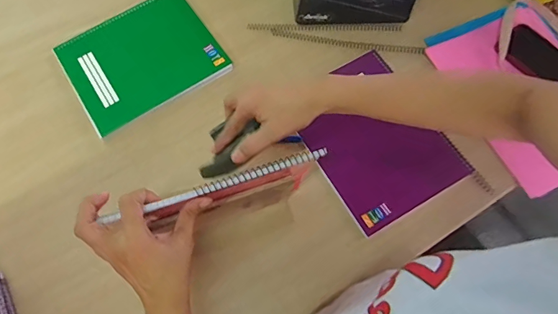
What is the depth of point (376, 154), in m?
0.637
